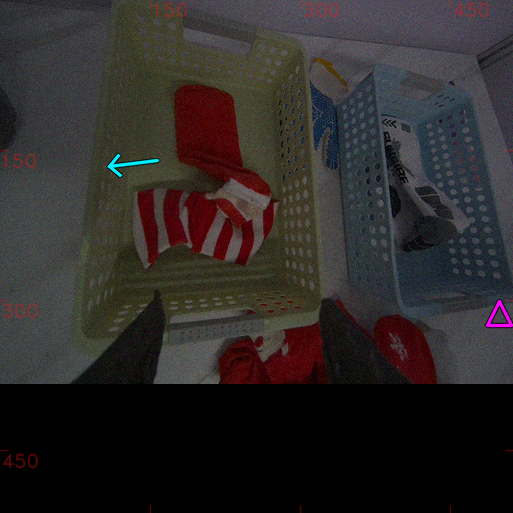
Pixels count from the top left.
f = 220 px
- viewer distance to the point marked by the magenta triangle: 421 millimetres
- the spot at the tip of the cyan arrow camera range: 190 millimetres
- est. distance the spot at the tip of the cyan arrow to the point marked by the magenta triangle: 660 millimetres
